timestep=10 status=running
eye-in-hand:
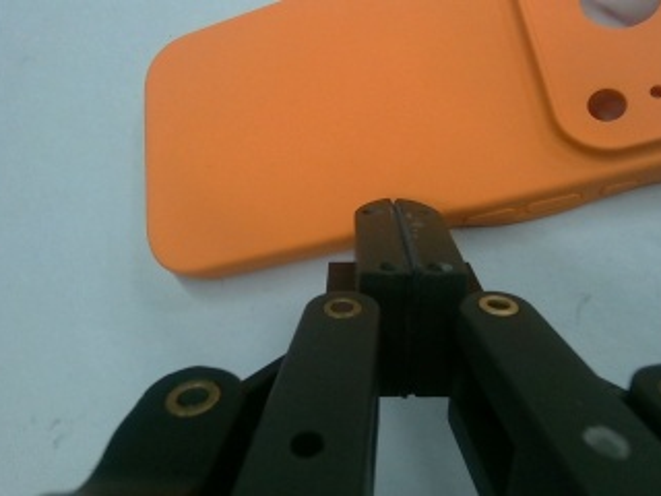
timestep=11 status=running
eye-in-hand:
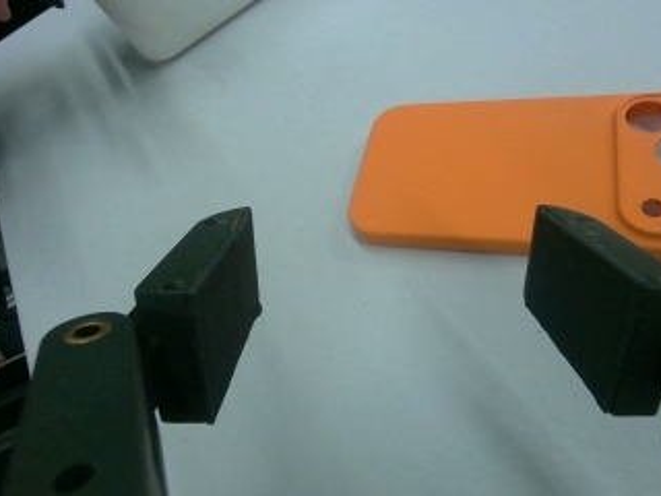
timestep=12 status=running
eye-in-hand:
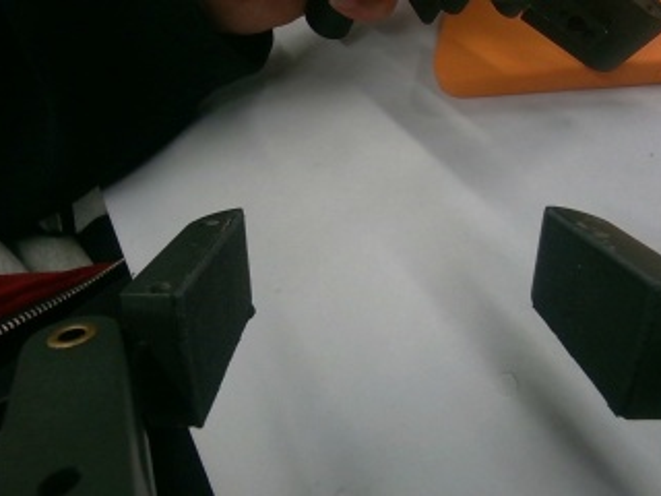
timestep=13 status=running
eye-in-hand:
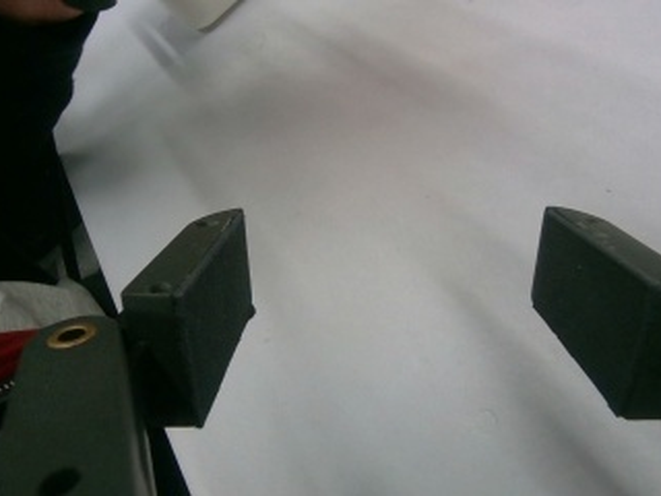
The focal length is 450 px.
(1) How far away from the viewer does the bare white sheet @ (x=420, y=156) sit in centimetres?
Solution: 20.1 cm
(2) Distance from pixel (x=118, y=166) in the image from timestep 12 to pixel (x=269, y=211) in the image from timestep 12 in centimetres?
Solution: 11.4 cm
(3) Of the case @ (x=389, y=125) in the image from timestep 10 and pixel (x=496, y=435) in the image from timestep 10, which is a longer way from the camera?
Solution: the case @ (x=389, y=125) in the image from timestep 10
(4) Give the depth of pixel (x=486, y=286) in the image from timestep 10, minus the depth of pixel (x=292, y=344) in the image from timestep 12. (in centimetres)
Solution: -6.8 cm
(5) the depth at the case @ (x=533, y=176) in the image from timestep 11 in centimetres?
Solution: 17.4 cm
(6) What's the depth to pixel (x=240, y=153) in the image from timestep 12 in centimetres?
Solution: 23.4 cm
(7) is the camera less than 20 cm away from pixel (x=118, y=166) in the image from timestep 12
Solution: no
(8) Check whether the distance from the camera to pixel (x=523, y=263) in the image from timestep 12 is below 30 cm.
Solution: yes
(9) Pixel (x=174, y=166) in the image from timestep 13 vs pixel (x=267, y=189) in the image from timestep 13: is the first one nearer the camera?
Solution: no
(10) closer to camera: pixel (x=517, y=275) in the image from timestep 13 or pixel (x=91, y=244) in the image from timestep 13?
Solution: pixel (x=517, y=275) in the image from timestep 13
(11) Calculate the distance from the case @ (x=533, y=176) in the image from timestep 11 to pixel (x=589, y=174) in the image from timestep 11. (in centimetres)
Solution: 2.0 cm
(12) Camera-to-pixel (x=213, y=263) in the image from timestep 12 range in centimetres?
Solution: 8.4 cm
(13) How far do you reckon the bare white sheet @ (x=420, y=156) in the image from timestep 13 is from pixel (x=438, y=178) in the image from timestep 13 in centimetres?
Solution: 1.7 cm
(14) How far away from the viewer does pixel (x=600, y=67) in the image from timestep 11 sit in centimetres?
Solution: 20.3 cm
